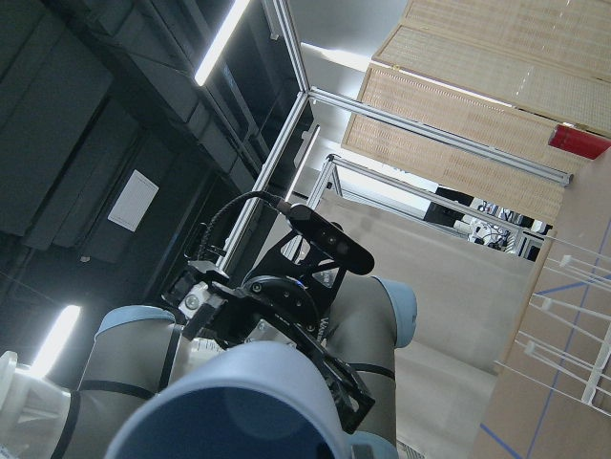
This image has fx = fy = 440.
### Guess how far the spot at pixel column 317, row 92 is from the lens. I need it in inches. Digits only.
60.8

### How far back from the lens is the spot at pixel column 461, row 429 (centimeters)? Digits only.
170.8

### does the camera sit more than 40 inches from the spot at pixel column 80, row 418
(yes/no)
No

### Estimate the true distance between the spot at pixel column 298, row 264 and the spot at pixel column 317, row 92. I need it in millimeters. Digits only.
1241

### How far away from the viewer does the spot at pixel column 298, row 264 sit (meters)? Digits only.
0.415

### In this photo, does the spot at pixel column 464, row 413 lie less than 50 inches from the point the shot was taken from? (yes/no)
No

